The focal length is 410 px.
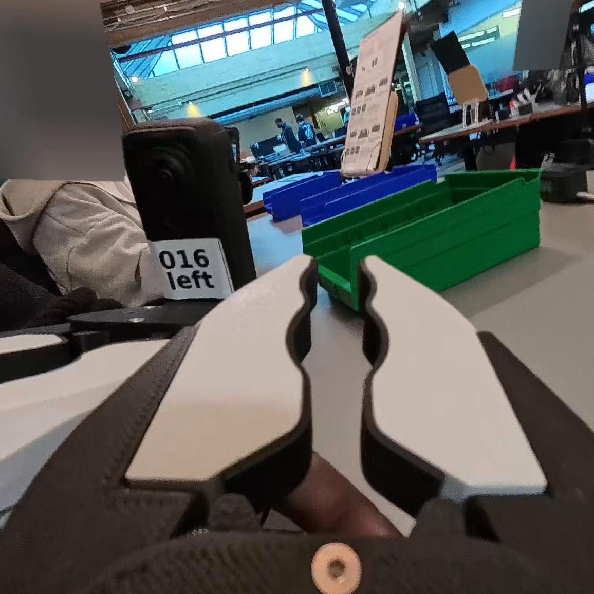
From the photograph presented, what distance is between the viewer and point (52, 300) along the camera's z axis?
401mm

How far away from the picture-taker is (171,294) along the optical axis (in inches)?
8.52

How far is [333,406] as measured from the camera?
1.247 feet

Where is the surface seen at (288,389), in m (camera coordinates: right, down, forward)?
(-0.001, 0.018, 0.082)

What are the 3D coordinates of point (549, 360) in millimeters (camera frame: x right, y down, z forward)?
(212, 53, 326)

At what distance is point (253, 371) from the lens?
86 mm

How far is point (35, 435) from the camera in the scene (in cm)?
8.0

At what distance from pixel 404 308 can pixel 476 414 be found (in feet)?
0.114

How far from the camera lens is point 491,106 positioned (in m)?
2.591

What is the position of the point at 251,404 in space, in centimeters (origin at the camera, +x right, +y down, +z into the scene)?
(-0.8, 2.0, 7.9)

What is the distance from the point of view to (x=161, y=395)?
0.082 meters

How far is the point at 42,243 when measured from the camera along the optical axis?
0.915 metres

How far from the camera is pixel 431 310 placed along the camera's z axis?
0.101 m

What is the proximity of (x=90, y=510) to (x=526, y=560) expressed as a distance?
0.197 feet

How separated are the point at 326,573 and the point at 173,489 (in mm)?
27
